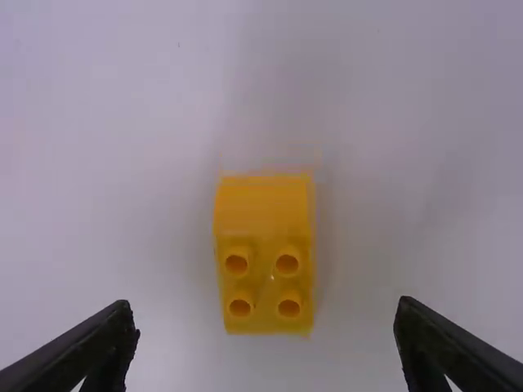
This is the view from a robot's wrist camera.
Input: Does the direction the gripper faces take it within 1 centimetre of the studded yellow plastic block at (265, 220)? Reply YES or NO.
Output: NO
